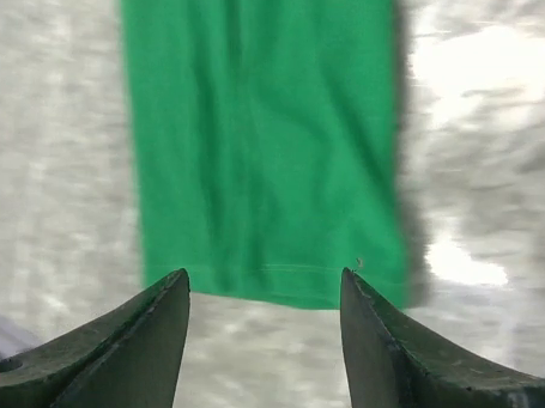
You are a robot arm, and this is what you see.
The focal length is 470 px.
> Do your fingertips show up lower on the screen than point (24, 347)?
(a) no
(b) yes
a
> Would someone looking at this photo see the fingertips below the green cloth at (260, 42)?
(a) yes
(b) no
a
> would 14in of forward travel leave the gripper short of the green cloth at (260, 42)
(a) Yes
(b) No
b
